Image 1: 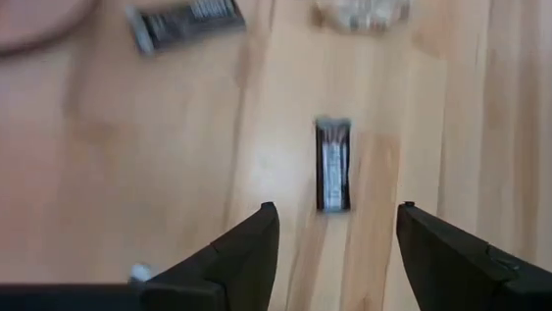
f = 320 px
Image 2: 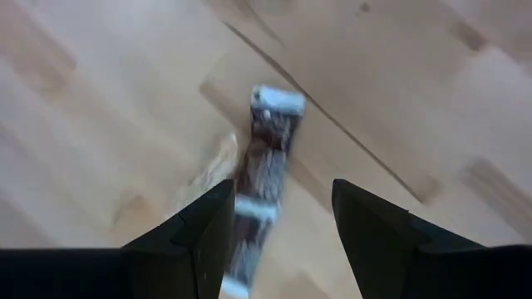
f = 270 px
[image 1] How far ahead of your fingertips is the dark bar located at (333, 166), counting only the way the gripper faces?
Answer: Looks like 5.9 inches.
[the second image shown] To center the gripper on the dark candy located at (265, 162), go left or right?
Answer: Confirmed: left.
